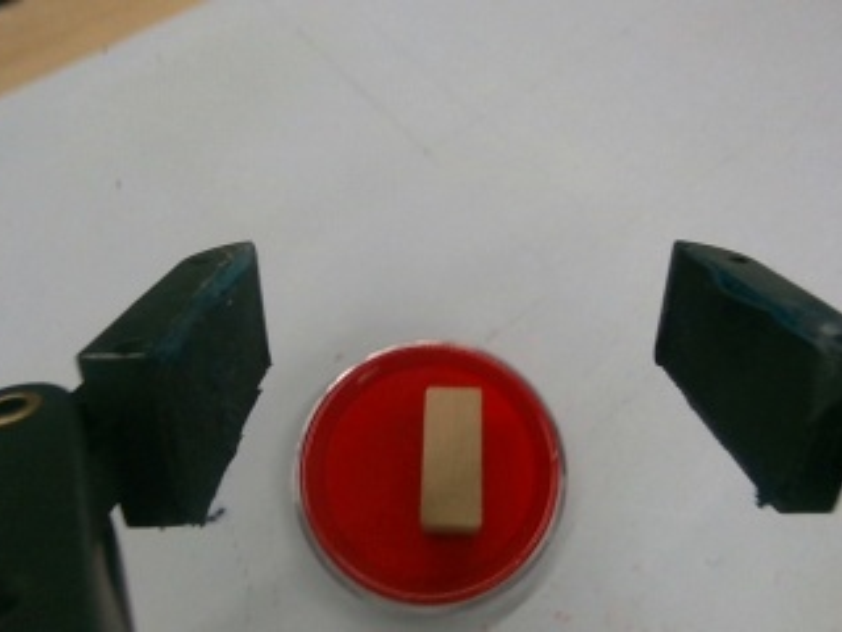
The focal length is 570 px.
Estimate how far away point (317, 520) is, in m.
0.160
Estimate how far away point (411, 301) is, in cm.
20.8
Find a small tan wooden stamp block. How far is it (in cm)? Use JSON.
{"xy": [451, 456], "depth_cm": 14.6}
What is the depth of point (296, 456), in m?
0.169
